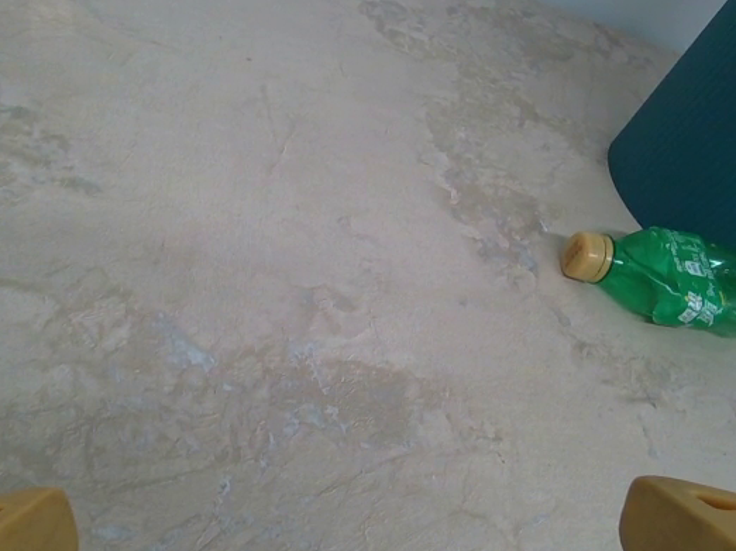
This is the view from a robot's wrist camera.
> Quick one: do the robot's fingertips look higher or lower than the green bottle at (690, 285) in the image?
lower
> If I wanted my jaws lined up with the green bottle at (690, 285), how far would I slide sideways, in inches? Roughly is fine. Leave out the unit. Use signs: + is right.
8
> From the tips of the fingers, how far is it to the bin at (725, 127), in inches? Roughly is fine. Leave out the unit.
16
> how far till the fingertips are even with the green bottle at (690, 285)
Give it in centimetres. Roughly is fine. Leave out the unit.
24
